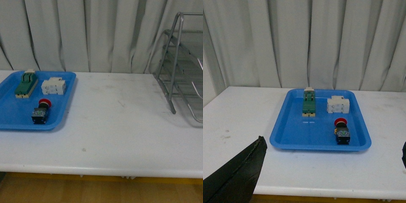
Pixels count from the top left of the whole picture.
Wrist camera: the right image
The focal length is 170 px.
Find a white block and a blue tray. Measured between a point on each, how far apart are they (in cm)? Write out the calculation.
White block: at (338, 105), depth ≈ 58.3 cm
Blue tray: at (292, 127), depth ≈ 52.2 cm
Difference in the image plane ≈ 16.4 cm
Depth difference = 58.3 - 52.2 = 6.1 cm
Distance = √(difference in the image plane² + depth difference²) = √(16.4² + 6.1²) = 17.5 cm
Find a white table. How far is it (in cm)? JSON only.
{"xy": [232, 127], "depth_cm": 52.0}
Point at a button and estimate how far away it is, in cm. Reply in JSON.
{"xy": [342, 132], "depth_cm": 45.8}
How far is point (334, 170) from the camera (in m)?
0.39
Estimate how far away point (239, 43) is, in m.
0.66
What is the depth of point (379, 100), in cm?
69.5
